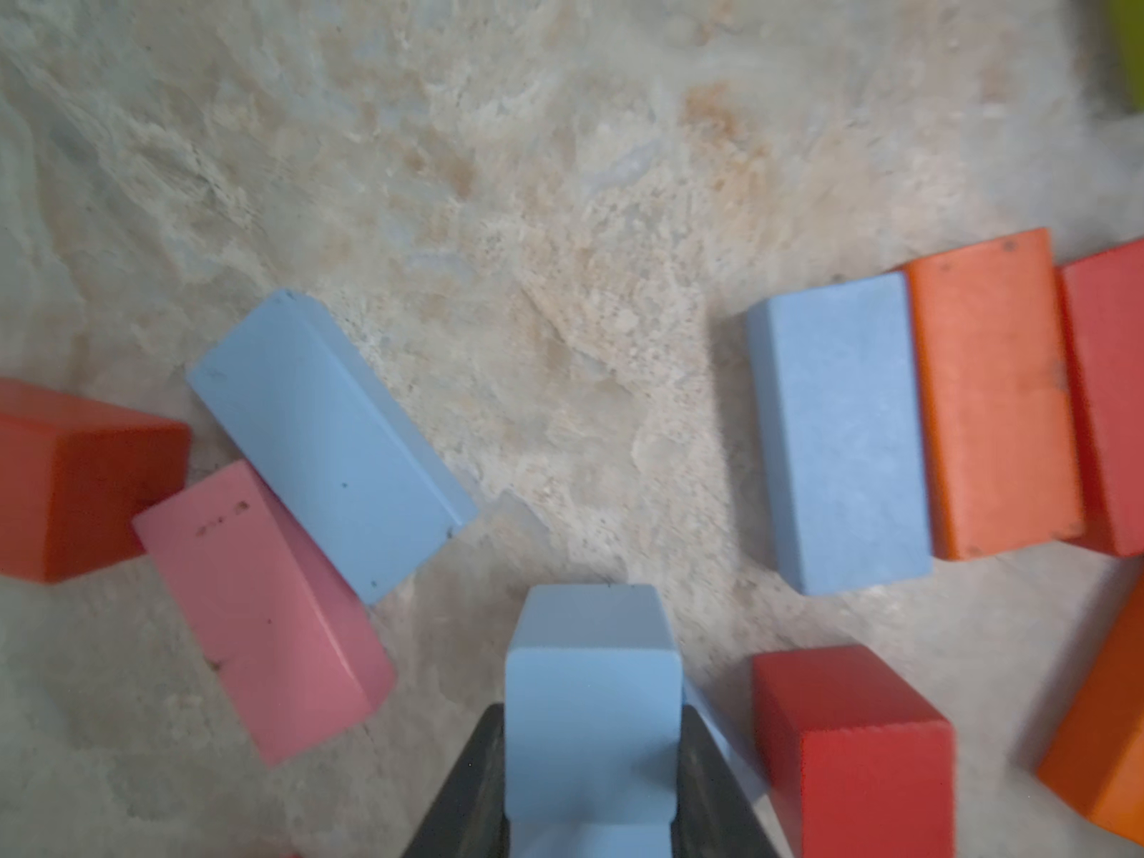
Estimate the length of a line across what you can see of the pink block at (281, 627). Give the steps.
Real size: about 5.8 cm
Opposite edges: (200, 482), (340, 731)
Apparent size = sqrt((340 - 200)^2 + (731 - 482)^2) = 286 px
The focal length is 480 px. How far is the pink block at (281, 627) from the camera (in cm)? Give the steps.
Distance from the camera = focal length * real size / apparent size = 480 * 5.8 / 286 = 9.7 cm
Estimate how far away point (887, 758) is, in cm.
9.0
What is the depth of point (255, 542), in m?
0.101
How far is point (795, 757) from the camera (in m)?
0.093
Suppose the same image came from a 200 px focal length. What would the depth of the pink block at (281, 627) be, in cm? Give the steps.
Distance from the camera = focal length * real size / apparent size = 200 * 5.8 / 286 = 4.1 cm
